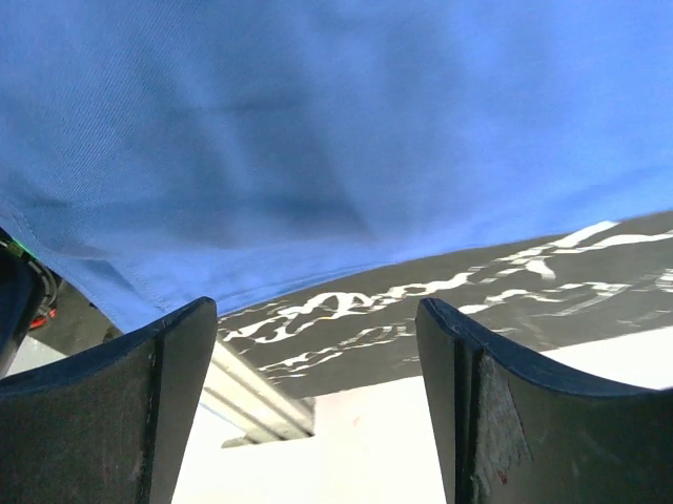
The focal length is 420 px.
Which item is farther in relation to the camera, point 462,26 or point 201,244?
point 201,244

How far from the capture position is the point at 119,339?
98 millimetres

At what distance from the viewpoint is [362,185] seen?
0.447 ft

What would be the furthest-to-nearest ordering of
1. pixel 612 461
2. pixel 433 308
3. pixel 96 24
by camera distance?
pixel 433 308 > pixel 96 24 > pixel 612 461

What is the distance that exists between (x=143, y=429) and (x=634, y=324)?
308 millimetres

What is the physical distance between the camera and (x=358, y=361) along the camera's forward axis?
11.46 inches

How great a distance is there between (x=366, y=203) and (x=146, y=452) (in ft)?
0.313

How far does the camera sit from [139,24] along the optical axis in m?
0.099

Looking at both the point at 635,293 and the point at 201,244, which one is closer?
the point at 201,244

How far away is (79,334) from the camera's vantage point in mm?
233

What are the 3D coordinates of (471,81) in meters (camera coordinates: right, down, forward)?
(0.040, -0.052, 0.123)

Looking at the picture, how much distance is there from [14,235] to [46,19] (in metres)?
0.095

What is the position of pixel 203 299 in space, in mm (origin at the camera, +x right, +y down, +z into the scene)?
(-44, 14, 135)

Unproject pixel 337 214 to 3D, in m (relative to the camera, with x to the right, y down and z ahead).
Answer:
(0.000, -0.014, 0.143)

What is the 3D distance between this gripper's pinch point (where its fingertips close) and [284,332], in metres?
0.111

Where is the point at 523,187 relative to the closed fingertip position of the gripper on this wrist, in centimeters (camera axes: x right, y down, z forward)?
(7.7, -4.2, 0.4)

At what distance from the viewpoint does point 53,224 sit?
140mm

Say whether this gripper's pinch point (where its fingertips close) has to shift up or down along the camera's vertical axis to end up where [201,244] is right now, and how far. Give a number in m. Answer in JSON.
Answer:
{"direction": "up", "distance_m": 0.021}

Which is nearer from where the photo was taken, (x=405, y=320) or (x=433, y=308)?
(x=433, y=308)

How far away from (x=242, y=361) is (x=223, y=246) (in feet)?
0.496

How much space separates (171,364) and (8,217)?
0.103 meters

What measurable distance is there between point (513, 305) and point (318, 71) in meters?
0.194

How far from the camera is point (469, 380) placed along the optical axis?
0.093 m

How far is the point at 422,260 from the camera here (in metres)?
0.209

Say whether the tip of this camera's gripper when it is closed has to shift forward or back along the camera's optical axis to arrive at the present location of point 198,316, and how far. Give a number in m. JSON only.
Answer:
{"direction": "back", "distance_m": 0.023}

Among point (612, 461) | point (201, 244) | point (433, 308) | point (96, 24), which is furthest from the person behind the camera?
point (201, 244)

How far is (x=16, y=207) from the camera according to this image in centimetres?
13.7
